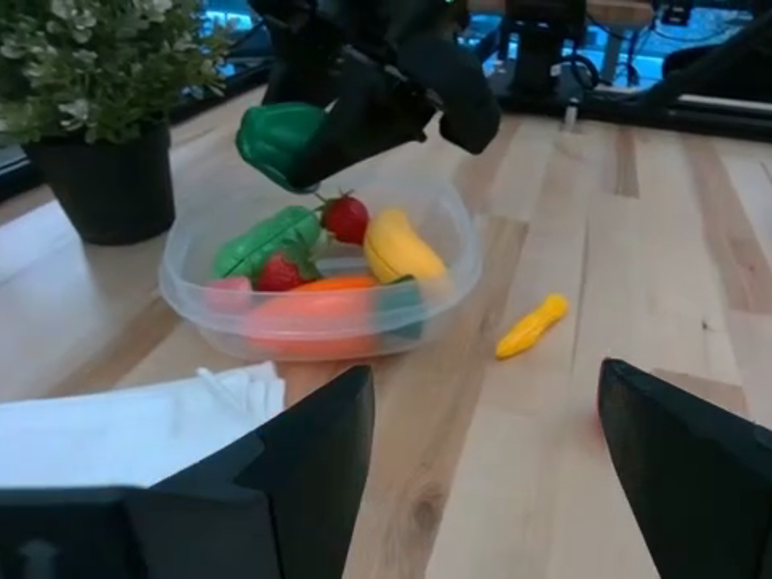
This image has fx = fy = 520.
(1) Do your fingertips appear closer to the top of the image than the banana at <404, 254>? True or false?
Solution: false
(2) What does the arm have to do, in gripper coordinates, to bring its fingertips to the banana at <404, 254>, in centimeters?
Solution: 3.0 to the left, 2.8 down, 20.5 forward
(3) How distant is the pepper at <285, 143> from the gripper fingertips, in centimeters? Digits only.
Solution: 22.9
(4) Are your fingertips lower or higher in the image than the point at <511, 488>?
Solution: higher
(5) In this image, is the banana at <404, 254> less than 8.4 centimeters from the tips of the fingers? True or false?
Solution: false
